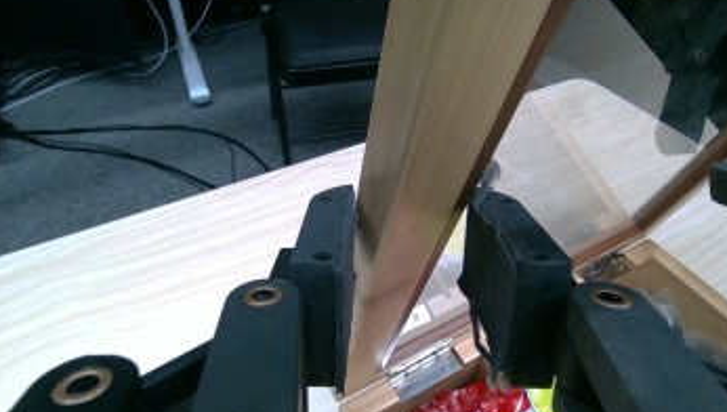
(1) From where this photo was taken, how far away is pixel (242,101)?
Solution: 168.7 centimeters or so.
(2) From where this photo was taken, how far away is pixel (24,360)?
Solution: 30.9 centimeters or so.
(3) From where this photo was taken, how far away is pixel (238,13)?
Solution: 216.2 centimeters or so.
